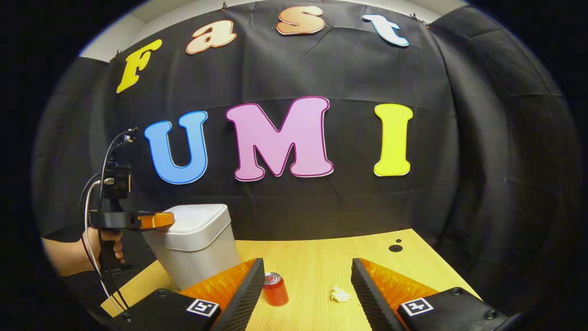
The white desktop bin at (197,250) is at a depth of 29 centimetres.
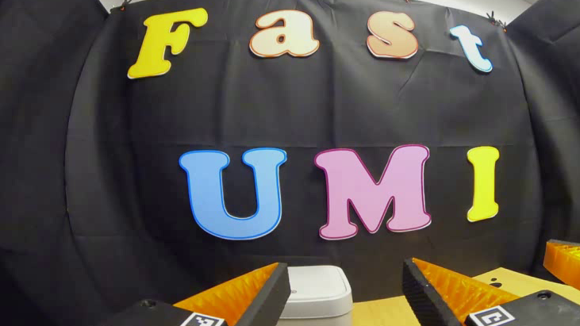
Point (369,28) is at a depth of 73 centimetres.
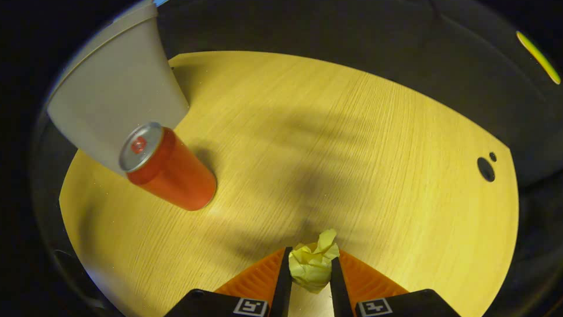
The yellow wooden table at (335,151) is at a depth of 22 centimetres.
